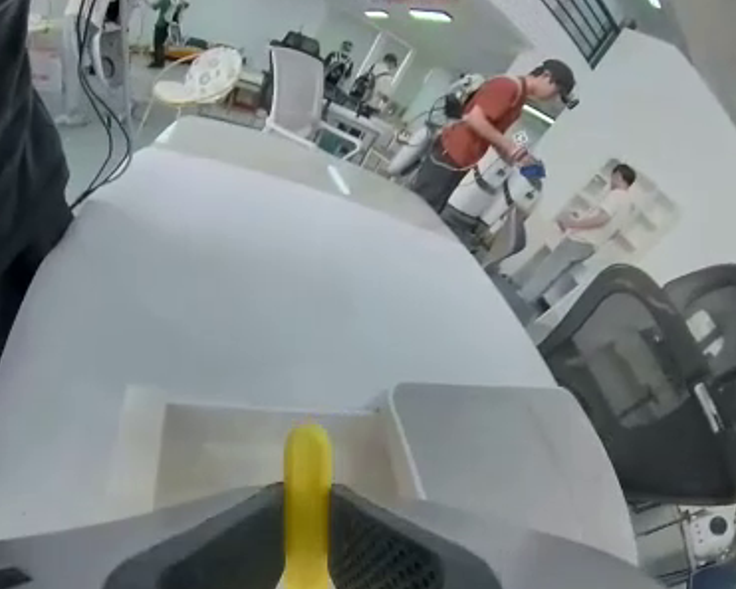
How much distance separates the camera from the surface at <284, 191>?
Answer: About 0.481 meters.
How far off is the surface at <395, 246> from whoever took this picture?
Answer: 0.521 meters from the camera.
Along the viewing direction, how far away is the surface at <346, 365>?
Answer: About 0.269 meters.
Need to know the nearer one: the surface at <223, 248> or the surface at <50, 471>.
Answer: The surface at <50, 471> is nearer the lens.
